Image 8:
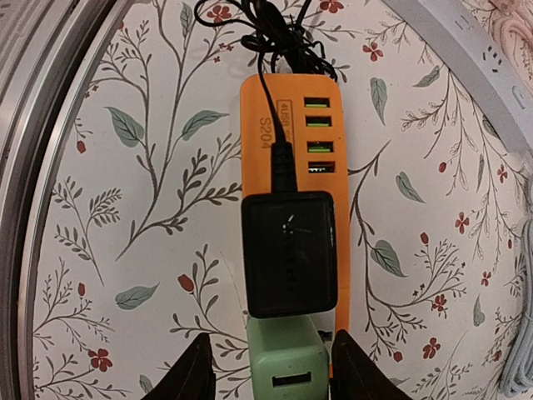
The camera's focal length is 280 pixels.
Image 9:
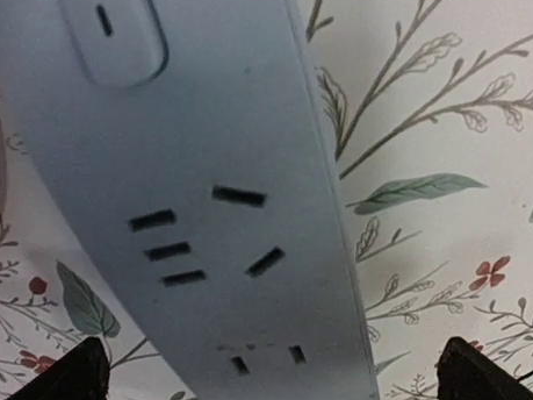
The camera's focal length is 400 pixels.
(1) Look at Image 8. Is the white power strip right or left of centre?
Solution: right
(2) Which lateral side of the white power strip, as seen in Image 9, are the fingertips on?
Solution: right
